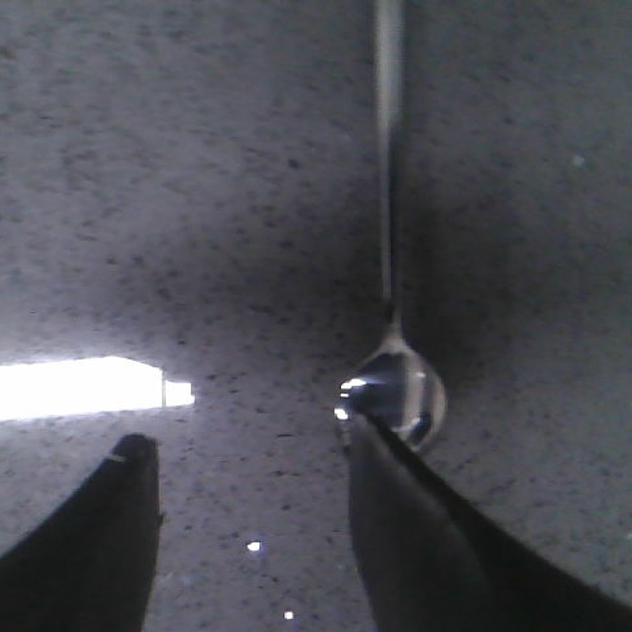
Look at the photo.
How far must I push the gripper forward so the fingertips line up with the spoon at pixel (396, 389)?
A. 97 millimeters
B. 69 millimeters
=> A
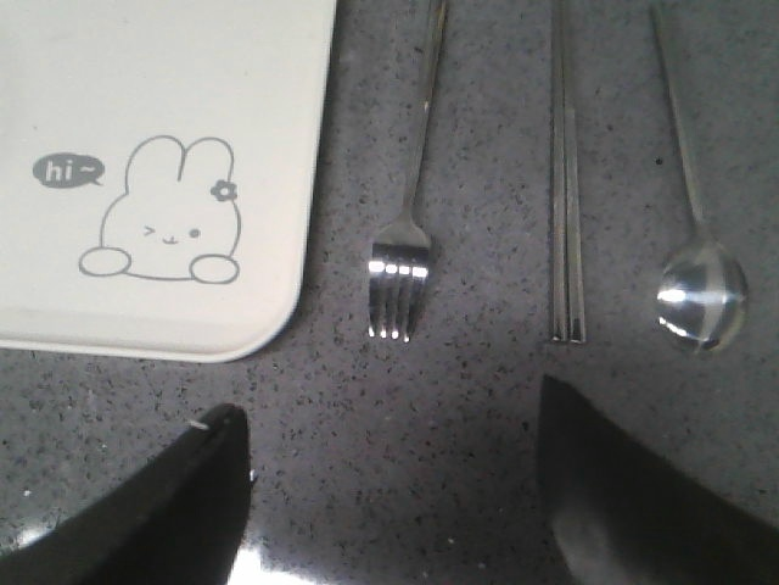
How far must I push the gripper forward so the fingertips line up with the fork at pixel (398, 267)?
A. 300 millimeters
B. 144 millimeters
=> B
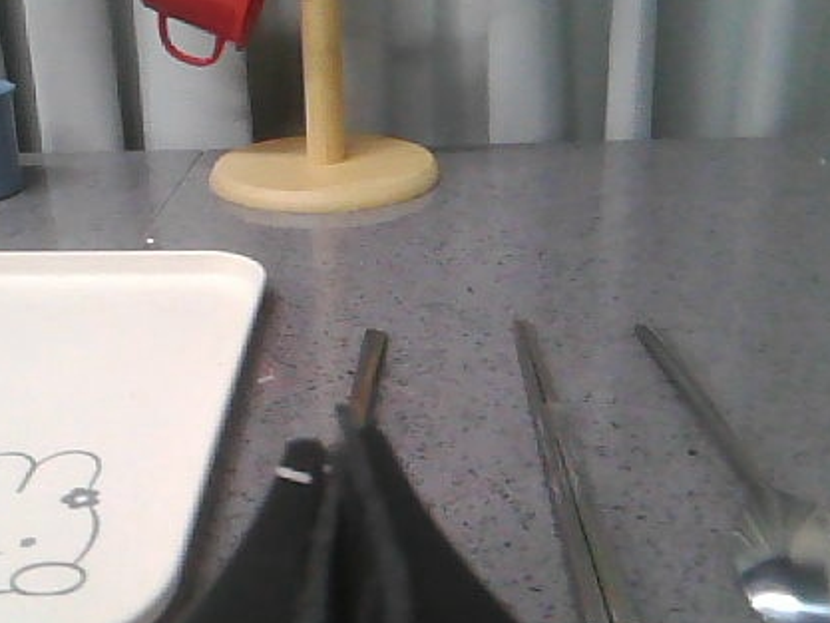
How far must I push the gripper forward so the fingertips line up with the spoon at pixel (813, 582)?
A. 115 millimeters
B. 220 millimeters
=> A
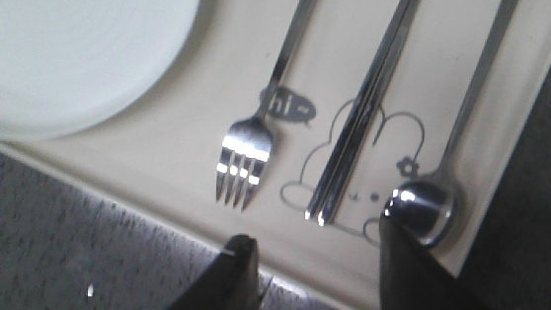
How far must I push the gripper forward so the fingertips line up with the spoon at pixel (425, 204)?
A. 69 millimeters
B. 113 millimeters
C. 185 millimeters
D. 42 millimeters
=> B
